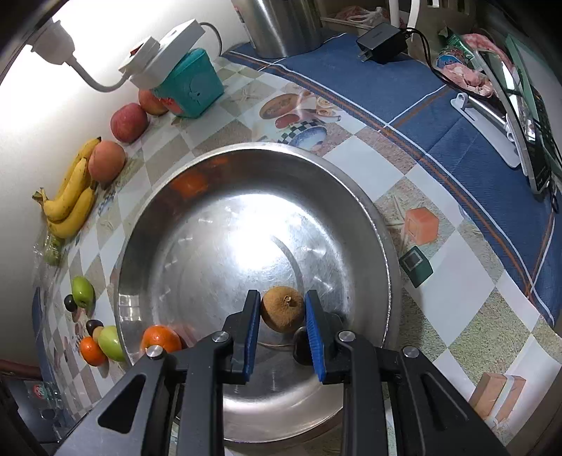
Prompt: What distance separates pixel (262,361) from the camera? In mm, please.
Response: 142

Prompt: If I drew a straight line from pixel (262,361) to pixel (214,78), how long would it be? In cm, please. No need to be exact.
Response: 34

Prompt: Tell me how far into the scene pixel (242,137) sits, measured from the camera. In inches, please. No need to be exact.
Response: 8

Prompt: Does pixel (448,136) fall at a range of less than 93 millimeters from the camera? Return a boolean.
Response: false

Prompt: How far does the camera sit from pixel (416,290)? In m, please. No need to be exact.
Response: 0.13

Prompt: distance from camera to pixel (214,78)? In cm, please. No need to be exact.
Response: 23

